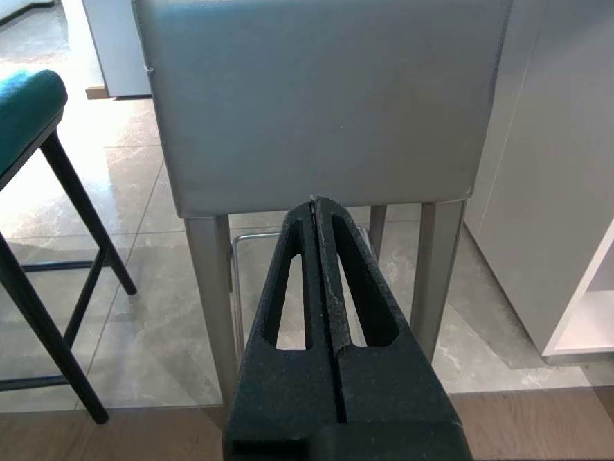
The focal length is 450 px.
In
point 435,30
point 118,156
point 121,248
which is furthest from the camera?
point 118,156

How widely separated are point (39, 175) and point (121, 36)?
2.630 ft

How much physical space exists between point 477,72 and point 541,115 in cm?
46.3

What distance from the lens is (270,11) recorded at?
0.41 metres

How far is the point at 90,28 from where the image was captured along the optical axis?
6.459ft

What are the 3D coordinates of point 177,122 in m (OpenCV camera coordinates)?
(-0.139, -0.115, 0.466)

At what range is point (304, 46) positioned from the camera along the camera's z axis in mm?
436

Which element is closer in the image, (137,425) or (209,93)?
(209,93)

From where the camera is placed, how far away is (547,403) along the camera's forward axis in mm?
913

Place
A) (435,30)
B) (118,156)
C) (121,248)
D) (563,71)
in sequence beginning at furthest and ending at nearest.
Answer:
(118,156), (121,248), (563,71), (435,30)

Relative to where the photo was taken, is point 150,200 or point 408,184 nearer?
point 408,184

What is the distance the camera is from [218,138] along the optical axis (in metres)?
0.48

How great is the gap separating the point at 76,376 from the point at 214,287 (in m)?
0.40

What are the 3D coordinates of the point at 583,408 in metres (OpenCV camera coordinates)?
(0.546, 0.352, 0.906)

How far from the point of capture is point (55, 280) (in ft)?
3.89

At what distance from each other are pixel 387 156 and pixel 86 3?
6.470 ft

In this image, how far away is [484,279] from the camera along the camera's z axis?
1181 mm

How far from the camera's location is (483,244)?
1121 mm

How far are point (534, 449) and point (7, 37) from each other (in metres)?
3.96

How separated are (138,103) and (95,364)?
1.53 m

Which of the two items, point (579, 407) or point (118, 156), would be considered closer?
point (579, 407)

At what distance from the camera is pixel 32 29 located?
324.4 cm

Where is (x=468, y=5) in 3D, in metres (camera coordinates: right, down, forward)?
(0.153, -0.214, 0.431)
